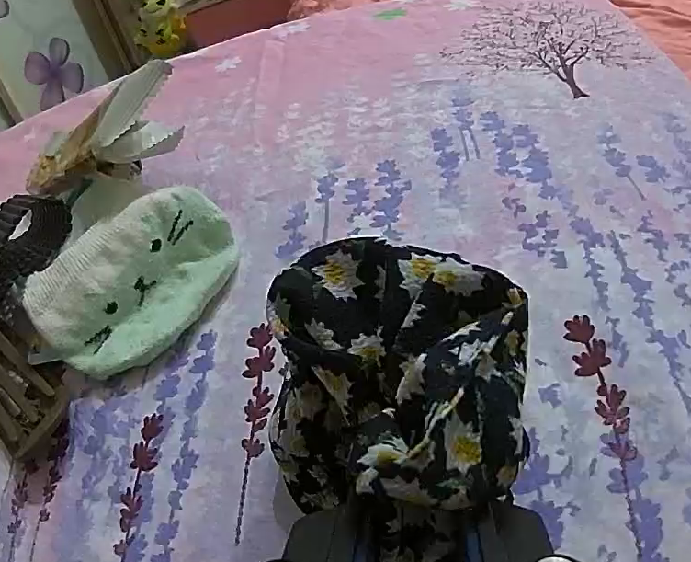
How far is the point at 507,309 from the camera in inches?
4.13

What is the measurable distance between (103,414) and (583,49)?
284 millimetres

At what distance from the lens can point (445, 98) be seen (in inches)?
10.27

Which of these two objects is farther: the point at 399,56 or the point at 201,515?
the point at 399,56

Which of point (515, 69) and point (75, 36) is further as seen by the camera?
point (75, 36)

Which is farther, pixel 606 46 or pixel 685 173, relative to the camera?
pixel 606 46

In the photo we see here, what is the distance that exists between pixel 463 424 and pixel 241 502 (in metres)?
0.082

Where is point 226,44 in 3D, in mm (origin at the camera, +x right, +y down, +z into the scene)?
(-95, -182, 407)

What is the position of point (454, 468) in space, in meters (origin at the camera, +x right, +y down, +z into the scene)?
(0.017, 0.030, 0.087)

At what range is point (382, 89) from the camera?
11.08 inches

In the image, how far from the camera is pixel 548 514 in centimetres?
12.0

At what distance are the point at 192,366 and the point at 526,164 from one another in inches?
5.68

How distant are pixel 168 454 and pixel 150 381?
0.032m

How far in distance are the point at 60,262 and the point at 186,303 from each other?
0.187 ft

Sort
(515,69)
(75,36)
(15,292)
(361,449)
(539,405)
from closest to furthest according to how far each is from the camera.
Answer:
(361,449) → (539,405) → (15,292) → (515,69) → (75,36)

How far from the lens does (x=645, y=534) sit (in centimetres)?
10.9

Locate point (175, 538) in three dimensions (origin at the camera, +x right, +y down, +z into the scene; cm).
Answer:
(-4.9, 7.0, 14.2)

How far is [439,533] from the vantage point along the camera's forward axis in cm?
9.3

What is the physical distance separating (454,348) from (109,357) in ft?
0.440

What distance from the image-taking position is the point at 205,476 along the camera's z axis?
15.4 cm

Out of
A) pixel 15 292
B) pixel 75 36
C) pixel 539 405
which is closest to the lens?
pixel 539 405

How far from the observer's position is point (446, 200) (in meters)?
0.207

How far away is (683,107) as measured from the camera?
216 millimetres
